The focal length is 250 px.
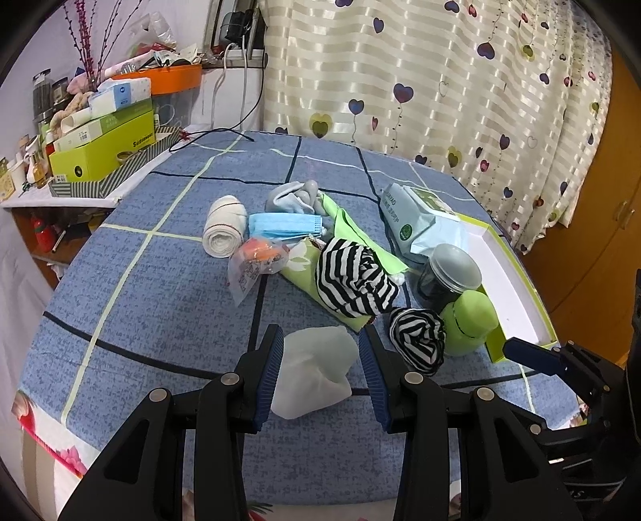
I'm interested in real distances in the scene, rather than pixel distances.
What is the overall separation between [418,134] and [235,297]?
738mm

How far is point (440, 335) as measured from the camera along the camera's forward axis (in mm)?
210

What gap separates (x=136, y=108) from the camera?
0.355m

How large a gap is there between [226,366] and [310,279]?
0.112 m

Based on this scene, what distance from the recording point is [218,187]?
1.187 feet

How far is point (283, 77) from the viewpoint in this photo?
50.1 centimetres

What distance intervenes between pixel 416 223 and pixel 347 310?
0.177 metres

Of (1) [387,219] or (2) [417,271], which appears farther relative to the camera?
(1) [387,219]

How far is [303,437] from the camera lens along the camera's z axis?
0.154 metres

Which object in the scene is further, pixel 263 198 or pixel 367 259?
pixel 263 198

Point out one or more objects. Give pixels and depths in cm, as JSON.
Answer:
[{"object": "grey sock", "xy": [292, 198], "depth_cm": 27.0}]

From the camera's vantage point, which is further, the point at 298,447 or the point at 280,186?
the point at 280,186

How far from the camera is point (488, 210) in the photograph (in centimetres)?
88.7

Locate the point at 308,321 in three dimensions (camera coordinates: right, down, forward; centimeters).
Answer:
(-1.0, 5.0, 23.2)

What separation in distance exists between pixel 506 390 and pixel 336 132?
2.288ft

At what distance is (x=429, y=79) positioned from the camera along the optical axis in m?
0.509

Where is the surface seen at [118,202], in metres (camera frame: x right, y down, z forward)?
(-0.353, -0.117, 0.316)

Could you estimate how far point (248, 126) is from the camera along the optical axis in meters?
0.643
